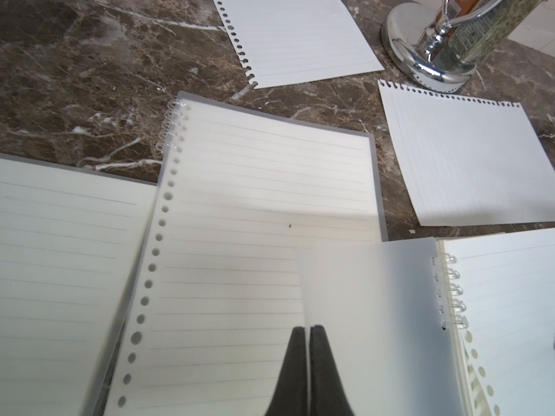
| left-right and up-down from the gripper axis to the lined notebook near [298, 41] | 0.009m to the left, then 0.128m up |
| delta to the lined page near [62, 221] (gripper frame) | 0.156m to the left, then 0.013m up, then 0.067m forward |
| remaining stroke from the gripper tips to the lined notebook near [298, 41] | 0.269m |
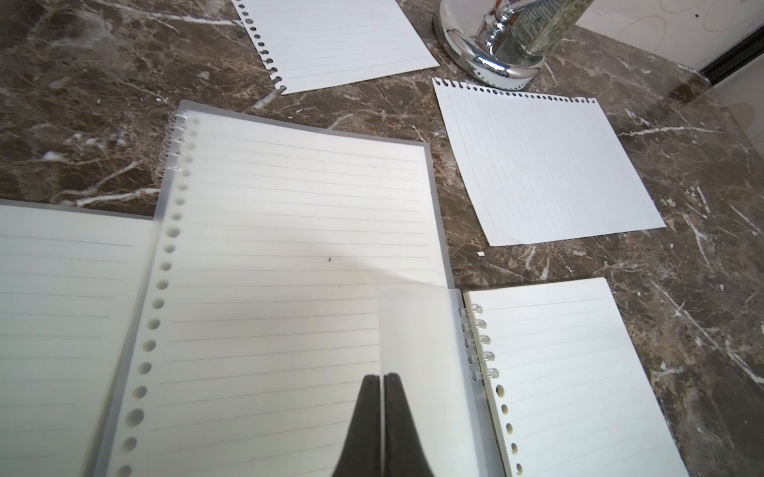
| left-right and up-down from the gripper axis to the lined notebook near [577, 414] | 0.137m to the right, then 0.098m down |
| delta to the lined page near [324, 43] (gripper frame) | 0.052m to the left, then 0.127m up, then 0.245m forward |
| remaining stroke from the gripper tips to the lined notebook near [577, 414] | 0.051m |
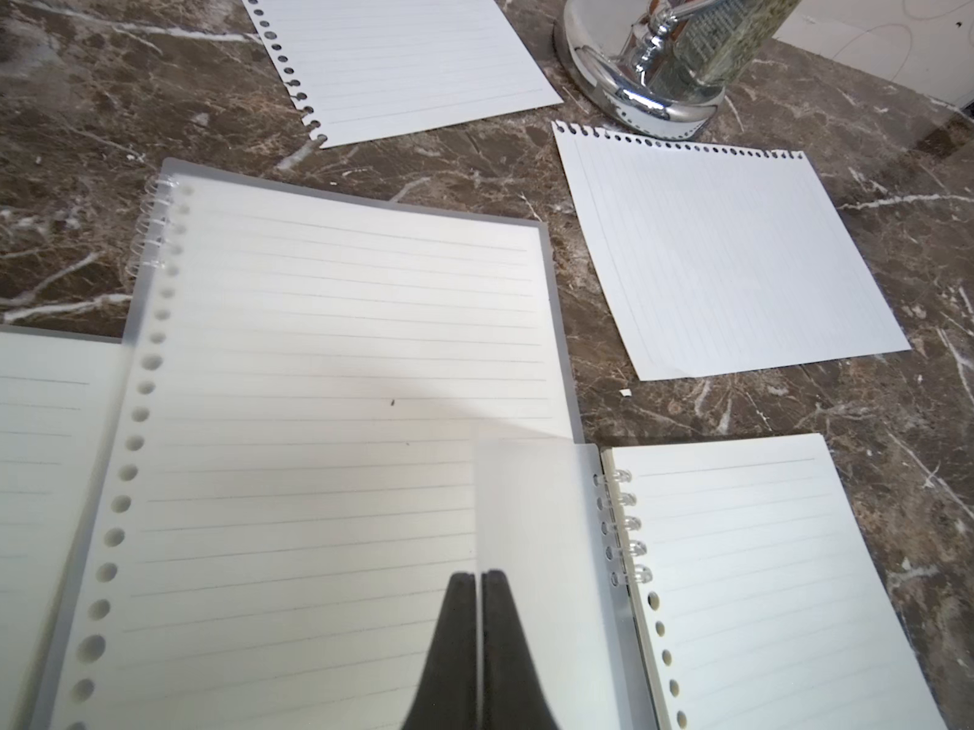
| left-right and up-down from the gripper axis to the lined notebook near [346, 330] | 0.057m to the left, then 0.017m up |
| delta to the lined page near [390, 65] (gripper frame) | 0.052m to the left, then 0.126m up, then 0.248m forward |
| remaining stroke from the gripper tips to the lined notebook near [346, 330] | 0.106m |
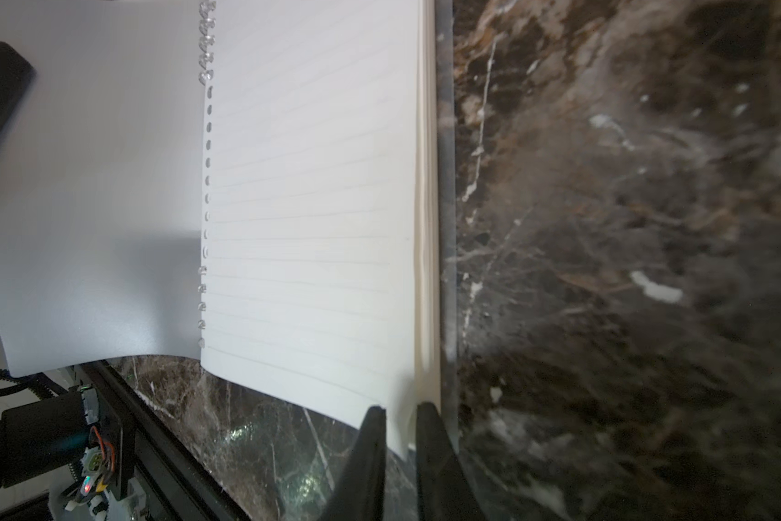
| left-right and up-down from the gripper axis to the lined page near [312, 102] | 0.038m to the left, then 0.080m up |
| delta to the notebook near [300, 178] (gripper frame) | 0.044m to the left, then 0.053m up, then 0.067m forward |
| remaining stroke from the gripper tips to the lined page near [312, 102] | 0.077m |
